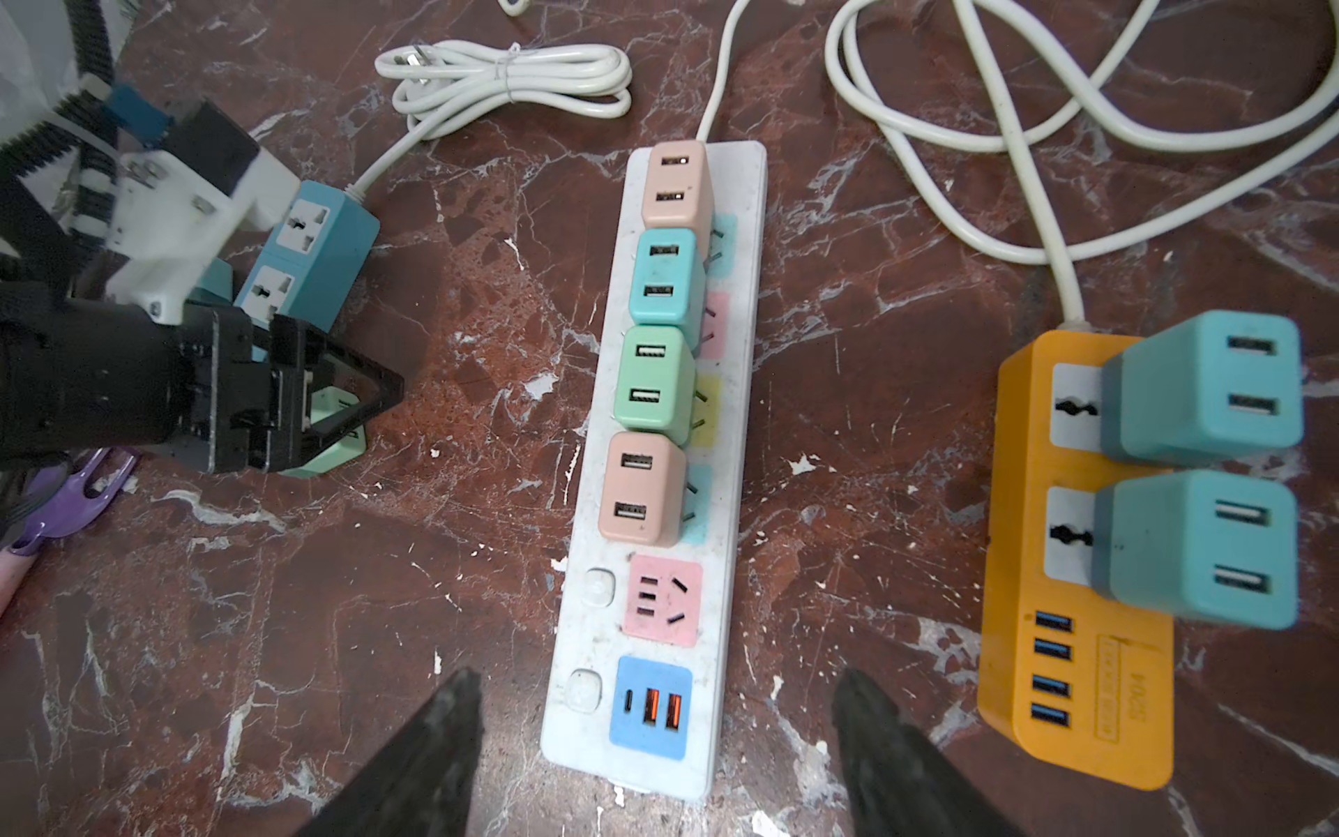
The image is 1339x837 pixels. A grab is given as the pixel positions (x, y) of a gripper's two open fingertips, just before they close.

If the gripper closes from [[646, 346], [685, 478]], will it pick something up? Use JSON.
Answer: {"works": false, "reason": "too_narrow"}

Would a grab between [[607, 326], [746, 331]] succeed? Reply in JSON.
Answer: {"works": true}

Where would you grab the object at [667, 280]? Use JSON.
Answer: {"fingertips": [[591, 400], [755, 296]]}

